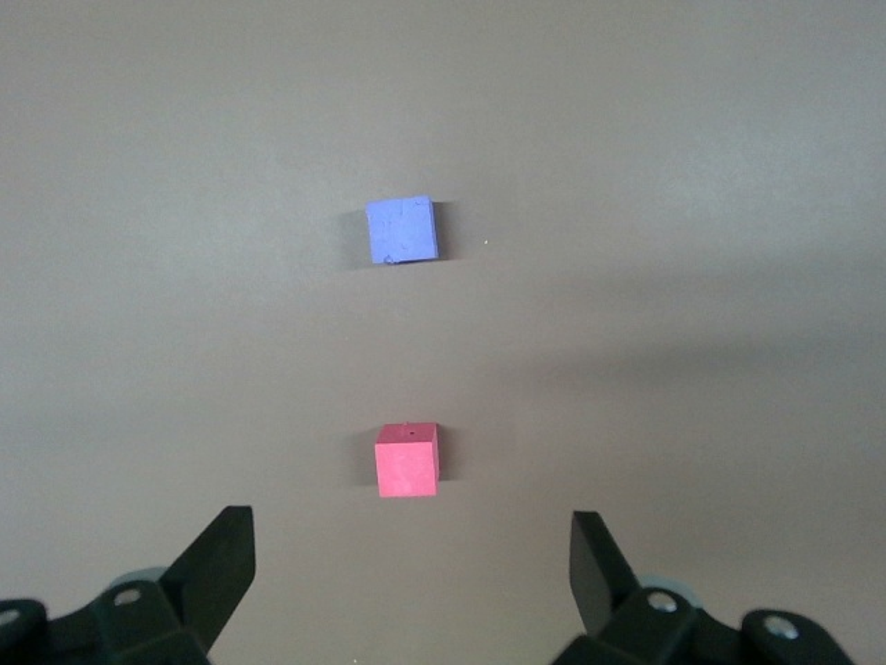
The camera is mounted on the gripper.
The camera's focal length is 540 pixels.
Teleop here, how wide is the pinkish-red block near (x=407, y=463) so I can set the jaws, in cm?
Just about 6.4 cm.
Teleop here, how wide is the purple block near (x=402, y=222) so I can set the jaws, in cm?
Just about 6.1 cm.
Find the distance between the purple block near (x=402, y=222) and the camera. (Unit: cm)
It's 51.3 cm away.
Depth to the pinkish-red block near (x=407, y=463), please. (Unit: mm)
I'd estimate 552 mm.
